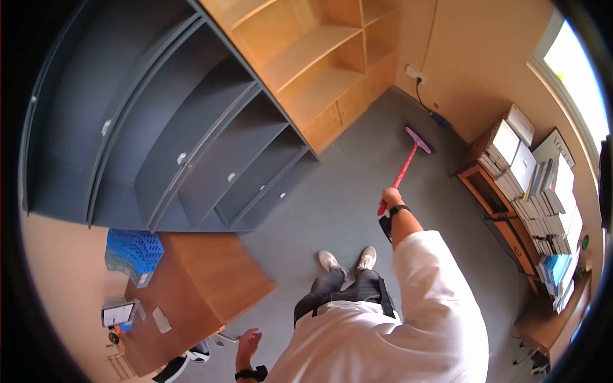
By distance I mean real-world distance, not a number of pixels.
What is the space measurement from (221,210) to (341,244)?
88.3cm

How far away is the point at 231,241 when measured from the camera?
140.2 centimetres

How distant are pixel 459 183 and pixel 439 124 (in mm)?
536

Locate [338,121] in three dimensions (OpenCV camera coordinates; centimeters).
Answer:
(15.9, -45.5, 135.5)

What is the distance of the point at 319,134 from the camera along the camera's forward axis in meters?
1.327

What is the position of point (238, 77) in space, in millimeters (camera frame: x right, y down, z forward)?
(-329, -458, 697)

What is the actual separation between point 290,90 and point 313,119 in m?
0.235

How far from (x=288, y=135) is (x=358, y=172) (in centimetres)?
68.3

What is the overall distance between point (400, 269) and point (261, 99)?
0.830 metres

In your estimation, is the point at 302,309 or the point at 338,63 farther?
the point at 338,63

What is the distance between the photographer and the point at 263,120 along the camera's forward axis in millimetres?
836

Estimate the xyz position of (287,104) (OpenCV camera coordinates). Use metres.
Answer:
(-0.171, -0.485, 1.100)

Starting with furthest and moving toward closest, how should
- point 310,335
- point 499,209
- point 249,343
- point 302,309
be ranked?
point 499,209 > point 302,309 > point 249,343 > point 310,335

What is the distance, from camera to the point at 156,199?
0.721 meters

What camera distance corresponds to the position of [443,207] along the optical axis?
3.850 ft

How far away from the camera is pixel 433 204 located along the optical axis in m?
1.196

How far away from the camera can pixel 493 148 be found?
2.269ft

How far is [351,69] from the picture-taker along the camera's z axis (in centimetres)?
109.2

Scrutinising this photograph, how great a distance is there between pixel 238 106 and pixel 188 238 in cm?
87.4

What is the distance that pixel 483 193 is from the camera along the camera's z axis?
3.255 ft

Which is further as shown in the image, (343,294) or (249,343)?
(343,294)

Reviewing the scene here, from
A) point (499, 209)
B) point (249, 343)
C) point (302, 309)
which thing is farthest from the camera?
point (499, 209)

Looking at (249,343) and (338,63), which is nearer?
(249,343)
